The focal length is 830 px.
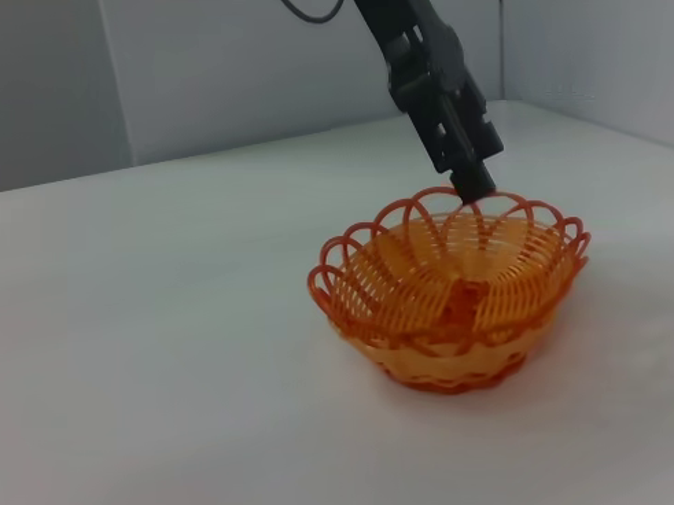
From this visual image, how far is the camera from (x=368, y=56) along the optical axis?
0.848m

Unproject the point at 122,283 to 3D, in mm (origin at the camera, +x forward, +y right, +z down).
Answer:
(529, -136, 20)

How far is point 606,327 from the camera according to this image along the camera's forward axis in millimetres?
416

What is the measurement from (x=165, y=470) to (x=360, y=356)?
0.375ft

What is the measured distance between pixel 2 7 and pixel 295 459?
0.851m

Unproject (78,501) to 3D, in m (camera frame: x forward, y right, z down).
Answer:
(0.332, -0.101, 0.098)

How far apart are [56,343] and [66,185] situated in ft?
1.073

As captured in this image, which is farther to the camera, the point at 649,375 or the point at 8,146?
the point at 8,146

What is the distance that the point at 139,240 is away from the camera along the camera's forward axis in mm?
599

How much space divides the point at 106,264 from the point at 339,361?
8.85 inches

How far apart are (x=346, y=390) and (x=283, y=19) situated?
515 mm

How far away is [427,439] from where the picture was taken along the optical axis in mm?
345

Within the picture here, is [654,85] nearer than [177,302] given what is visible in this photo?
No

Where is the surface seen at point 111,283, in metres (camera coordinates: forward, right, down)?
(0.531, -0.143, 0.020)

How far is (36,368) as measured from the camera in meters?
0.437

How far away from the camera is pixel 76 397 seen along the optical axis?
0.406 m

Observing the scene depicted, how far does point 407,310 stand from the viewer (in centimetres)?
40.1

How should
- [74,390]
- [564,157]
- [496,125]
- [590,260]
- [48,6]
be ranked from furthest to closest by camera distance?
[48,6] > [496,125] > [564,157] > [590,260] > [74,390]

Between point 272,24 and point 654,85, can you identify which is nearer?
point 654,85

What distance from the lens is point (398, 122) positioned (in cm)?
85.2

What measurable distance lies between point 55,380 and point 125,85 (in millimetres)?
427

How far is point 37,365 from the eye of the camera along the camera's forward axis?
1.443 feet

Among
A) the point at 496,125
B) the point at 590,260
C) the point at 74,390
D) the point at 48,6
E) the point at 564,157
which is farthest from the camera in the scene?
the point at 48,6
